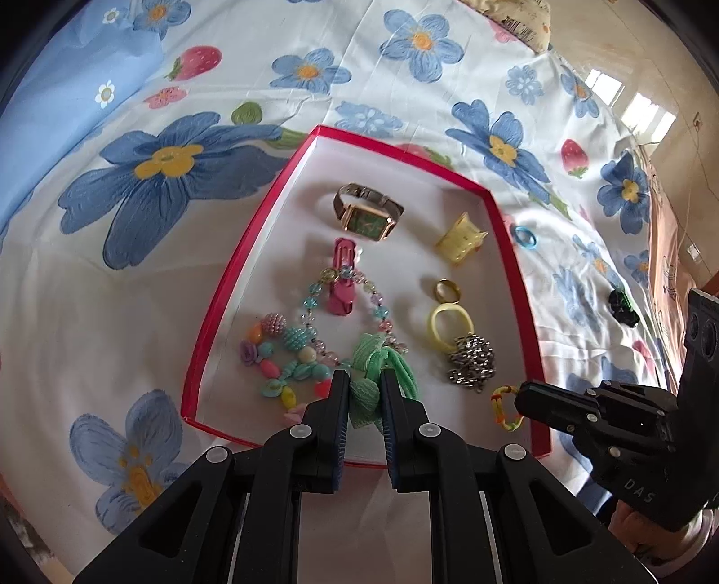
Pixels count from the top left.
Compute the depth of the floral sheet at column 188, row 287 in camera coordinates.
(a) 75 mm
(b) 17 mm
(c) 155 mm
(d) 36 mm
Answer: (c)
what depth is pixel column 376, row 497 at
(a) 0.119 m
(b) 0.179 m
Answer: (a)
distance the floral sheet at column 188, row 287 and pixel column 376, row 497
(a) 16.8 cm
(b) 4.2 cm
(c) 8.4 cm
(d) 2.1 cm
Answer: (a)
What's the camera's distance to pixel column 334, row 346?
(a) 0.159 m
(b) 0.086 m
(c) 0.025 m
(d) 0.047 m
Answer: (a)
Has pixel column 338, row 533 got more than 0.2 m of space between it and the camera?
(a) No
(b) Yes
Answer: (a)
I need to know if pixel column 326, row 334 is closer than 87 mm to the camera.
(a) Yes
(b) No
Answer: (b)
